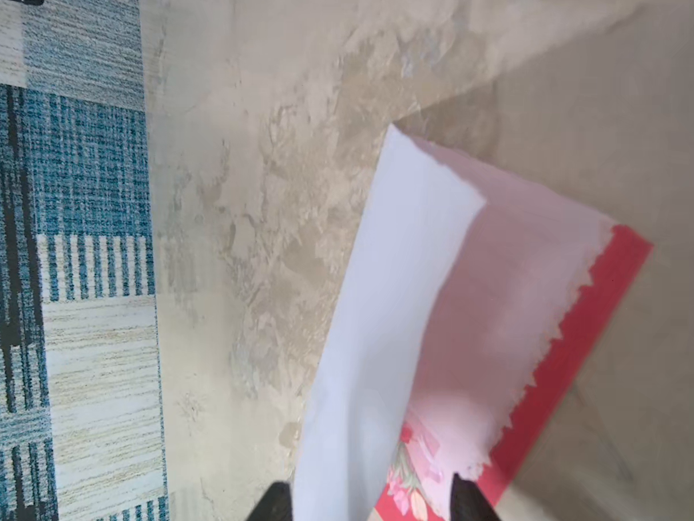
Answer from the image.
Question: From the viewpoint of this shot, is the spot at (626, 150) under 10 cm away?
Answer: Yes

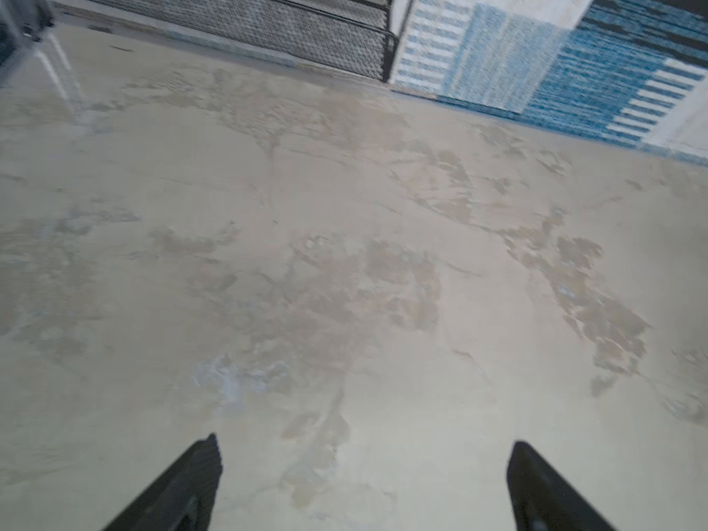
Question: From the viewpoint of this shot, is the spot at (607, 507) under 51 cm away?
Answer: Yes

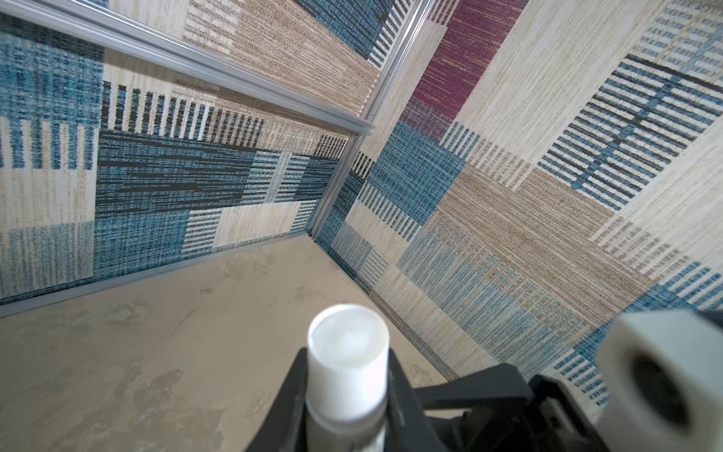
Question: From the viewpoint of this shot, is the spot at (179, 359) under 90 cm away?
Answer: Yes

